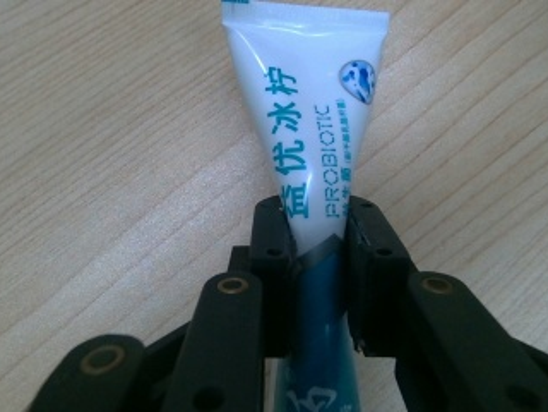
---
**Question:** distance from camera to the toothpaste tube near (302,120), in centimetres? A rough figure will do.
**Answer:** The toothpaste tube near (302,120) lies at roughly 9 cm from the camera.

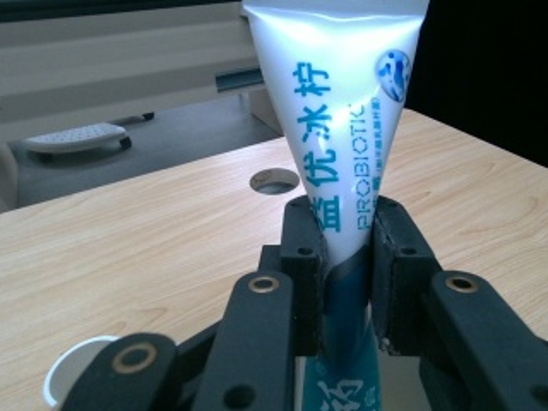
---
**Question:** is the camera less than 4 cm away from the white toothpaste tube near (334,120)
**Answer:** nope

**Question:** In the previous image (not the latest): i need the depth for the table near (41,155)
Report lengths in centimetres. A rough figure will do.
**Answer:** Seen from the camera, the table near (41,155) lies at a depth of 12 cm.

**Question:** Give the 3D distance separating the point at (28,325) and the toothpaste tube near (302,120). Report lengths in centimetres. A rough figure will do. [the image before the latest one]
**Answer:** The direct distance between the point at (28,325) and the toothpaste tube near (302,120) works out to 11 cm.

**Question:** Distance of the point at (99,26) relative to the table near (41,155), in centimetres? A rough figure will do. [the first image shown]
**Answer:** The segment joining the table near (41,155) and the point at (99,26) has a length of 5 cm.

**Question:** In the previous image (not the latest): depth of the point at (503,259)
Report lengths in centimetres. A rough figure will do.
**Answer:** The picture puts the point at (503,259) at a depth of 12 cm.

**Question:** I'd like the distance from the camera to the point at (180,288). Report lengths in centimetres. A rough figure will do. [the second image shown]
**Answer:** The camera depth at the point at (180,288) is 26 cm.

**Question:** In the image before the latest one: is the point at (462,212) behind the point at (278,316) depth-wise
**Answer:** yep

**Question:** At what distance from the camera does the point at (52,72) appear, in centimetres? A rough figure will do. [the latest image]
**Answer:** Measured from the camera, the point at (52,72) is 117 cm away.

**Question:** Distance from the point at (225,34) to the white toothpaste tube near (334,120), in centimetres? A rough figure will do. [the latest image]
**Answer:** The distance of the white toothpaste tube near (334,120) from the point at (225,34) is about 139 cm.

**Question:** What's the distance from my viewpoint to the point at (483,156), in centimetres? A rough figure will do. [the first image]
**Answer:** Relative to the camera, the point at (483,156) sits at a depth of 12 cm.

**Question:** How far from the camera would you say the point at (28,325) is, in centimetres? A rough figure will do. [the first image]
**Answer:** The depth of the point at (28,325) is 12 cm.

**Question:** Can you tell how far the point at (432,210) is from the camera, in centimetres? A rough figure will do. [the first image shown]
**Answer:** Measured from the camera, the point at (432,210) is 12 cm away.

